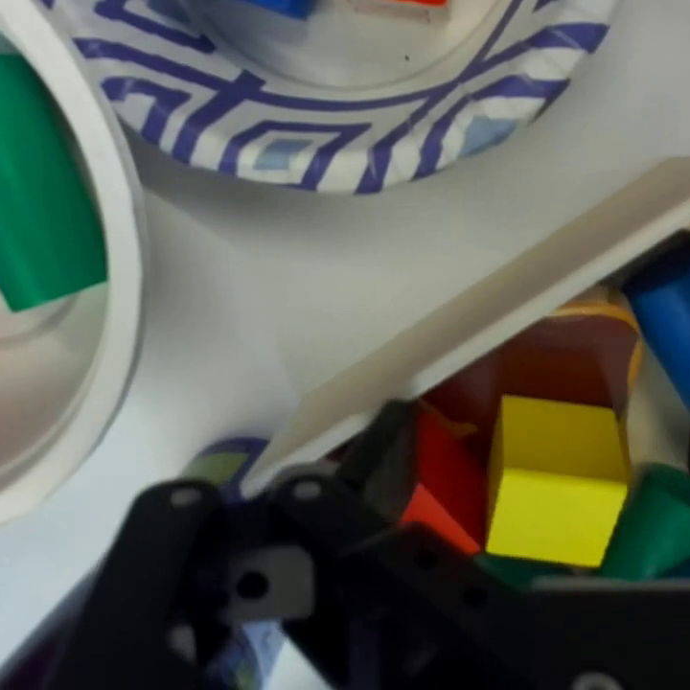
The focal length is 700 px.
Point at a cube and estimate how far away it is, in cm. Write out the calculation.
Location: (559, 458)
Edge pixels: (548, 561), (568, 403)
Span in the image = √((568 - 548)² + (561 - 403)²) = 159 px
Real span ≈ 4.2 cm
Distance = focal length · real span / span in the image = 700 · 4.2 / 159 = 18.5 cm
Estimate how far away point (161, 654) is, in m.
0.08
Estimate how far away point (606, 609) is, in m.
0.09
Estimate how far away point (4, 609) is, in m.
0.26
